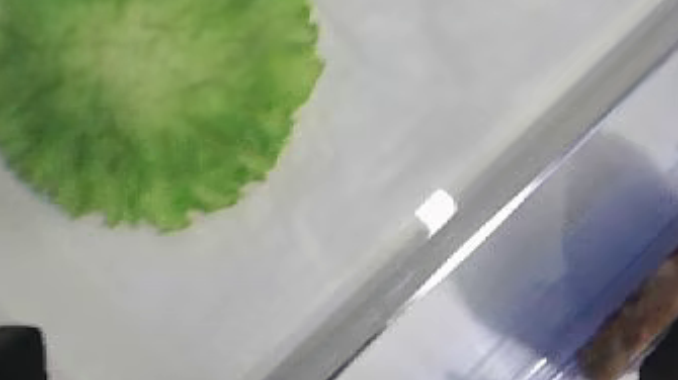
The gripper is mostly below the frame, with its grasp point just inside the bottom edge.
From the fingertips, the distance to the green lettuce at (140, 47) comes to twenty-four centimetres.
